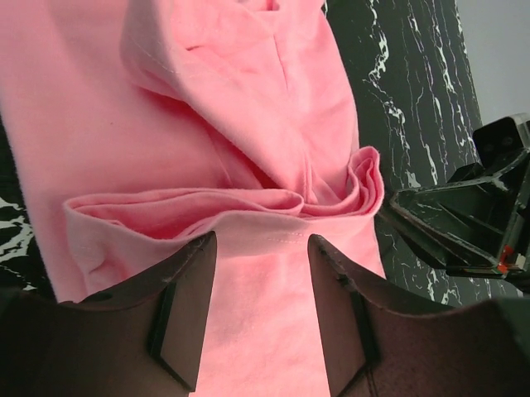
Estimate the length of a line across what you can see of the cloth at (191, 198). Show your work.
Physical size ≈ 18.2 cm
Edge pixels: (25, 198), (381, 198)
Size in the image = 381 − 25 = 356 px
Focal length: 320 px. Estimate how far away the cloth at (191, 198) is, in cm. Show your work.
Depth = focal length × physical size / size in the image = 320 × 18.2 / 356 = 16.4 cm
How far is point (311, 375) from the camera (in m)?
0.197
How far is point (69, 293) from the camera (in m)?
0.135
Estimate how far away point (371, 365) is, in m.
0.073
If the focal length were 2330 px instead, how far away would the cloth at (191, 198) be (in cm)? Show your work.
Depth = focal length × physical size / size in the image = 2330 × 18.2 / 356 = 119.1 cm
